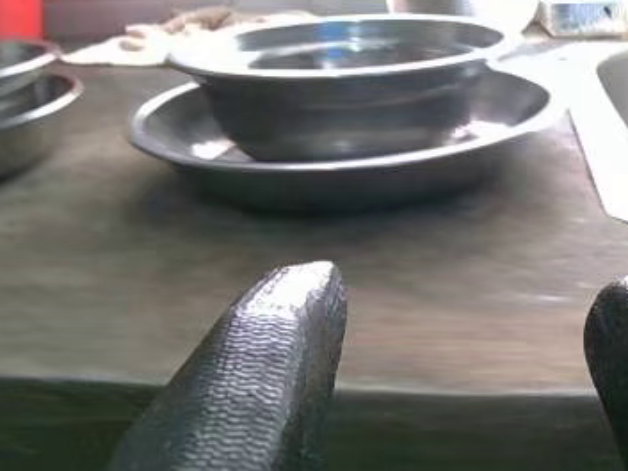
(1) Give me the depth of the point at (454, 457).
A. 4.3 inches
B. 7.0 inches
Solution: B. 7.0 inches
(2) Quick one: depth of the point at (570, 272)?
A. 15.5 inches
B. 8.6 inches
C. 4.8 inches
Solution: B. 8.6 inches
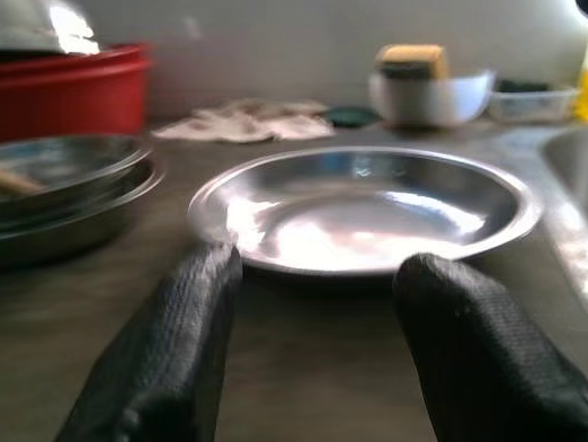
(3) Give me the depth of the point at (287, 126).
A. 22.1 inches
B. 106.1 inches
C. 10.1 inches
D. 48.4 inches
Solution: A. 22.1 inches
(4) Quick one: depth of the point at (276, 150)?
A. 19.2 inches
B. 12.7 inches
Solution: A. 19.2 inches
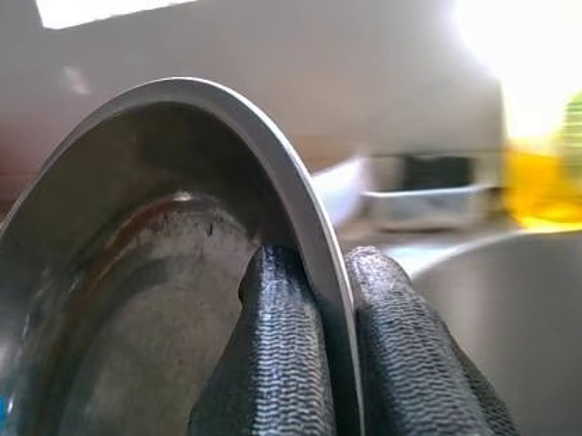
(5) Give me the depth of the point at (63, 225).
A. 7.5 inches
B. 15.9 inches
Solution: A. 7.5 inches
(6) Quick one: depth of the point at (567, 58)?
A. 24.0 inches
B. 13.9 inches
Solution: B. 13.9 inches
